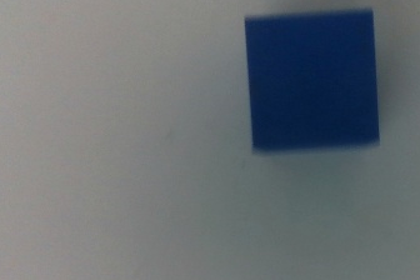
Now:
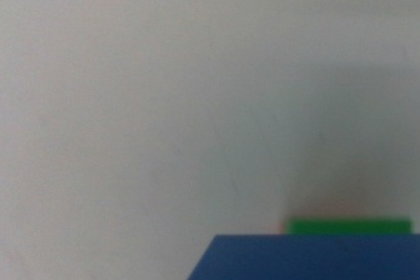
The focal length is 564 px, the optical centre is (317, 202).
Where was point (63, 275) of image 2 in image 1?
out of view
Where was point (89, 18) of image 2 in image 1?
out of view
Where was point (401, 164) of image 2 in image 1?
out of view
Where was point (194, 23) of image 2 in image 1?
out of view
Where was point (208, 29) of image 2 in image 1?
out of view
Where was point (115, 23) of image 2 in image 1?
out of view
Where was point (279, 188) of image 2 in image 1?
out of view
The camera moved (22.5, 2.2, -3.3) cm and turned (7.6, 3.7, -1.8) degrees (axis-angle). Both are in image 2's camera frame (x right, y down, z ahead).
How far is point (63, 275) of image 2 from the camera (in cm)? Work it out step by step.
In image 1: out of view, so can't triangulate
Depth by eye ~ 30.6 cm
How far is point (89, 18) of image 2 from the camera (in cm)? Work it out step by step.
In image 1: out of view, so can't triangulate
Depth by eye ~ 31.3 cm
